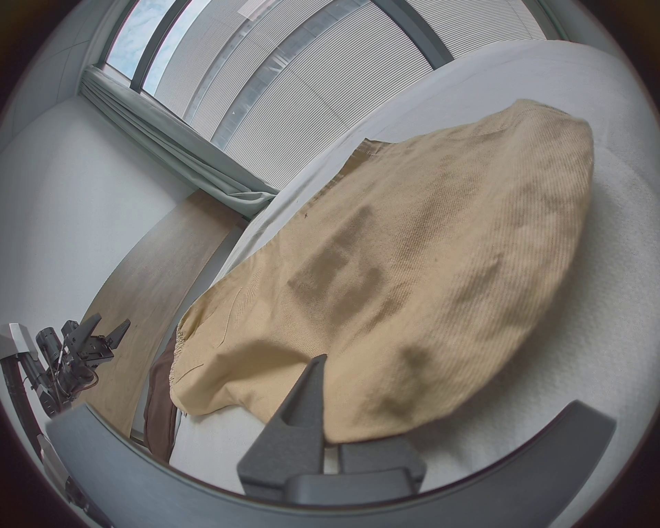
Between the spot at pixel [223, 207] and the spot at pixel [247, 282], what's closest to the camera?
the spot at pixel [247, 282]
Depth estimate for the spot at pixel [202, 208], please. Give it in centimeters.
100.9 cm
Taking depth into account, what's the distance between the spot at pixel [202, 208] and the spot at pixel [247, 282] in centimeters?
116.4 cm
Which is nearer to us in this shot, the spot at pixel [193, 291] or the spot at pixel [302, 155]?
the spot at pixel [193, 291]
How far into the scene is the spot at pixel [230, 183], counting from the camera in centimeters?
100.4 cm
